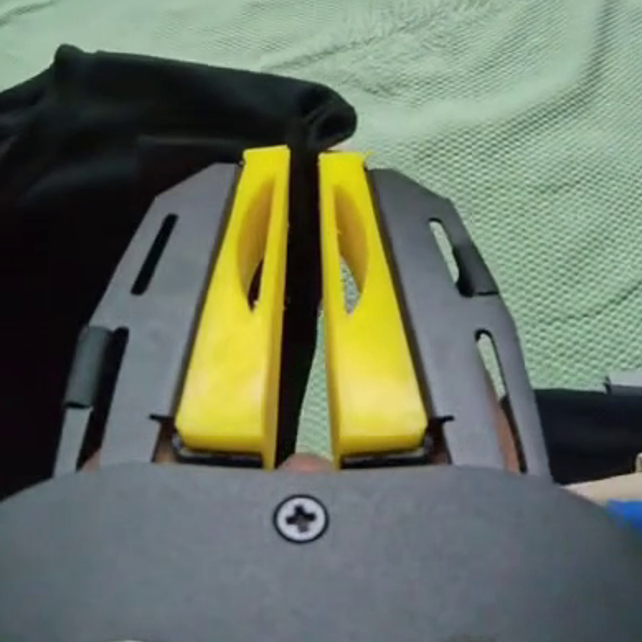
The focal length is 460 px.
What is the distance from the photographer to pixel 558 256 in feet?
1.149

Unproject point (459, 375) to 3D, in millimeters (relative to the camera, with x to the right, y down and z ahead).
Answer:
(22, 9, 73)

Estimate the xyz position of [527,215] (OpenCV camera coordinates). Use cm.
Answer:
(17.6, -8.1, 36.1)

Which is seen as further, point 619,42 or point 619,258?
point 619,42

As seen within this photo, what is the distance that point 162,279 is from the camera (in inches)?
3.21

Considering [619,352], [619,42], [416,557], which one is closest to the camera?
[416,557]

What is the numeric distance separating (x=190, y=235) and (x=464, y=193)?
0.329m

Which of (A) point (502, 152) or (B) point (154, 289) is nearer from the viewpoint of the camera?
(B) point (154, 289)

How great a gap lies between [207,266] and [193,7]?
0.552 meters

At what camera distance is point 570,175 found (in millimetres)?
366

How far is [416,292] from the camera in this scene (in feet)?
0.268

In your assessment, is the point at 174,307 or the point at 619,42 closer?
the point at 174,307

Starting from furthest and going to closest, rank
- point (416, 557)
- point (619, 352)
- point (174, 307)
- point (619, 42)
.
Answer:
point (619, 42) > point (619, 352) > point (174, 307) > point (416, 557)

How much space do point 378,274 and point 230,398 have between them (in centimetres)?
3.5

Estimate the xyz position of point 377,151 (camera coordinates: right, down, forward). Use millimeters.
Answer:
(50, -146, 380)

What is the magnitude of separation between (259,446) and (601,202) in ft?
1.334

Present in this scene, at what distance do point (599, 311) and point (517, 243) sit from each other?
0.292 feet

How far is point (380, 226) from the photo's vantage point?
3.61 inches

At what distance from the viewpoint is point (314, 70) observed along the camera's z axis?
426 mm

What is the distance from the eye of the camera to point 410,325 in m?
0.079

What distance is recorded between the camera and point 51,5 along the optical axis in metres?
0.481

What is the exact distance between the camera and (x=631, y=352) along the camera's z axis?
0.328 m

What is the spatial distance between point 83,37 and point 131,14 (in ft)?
0.233
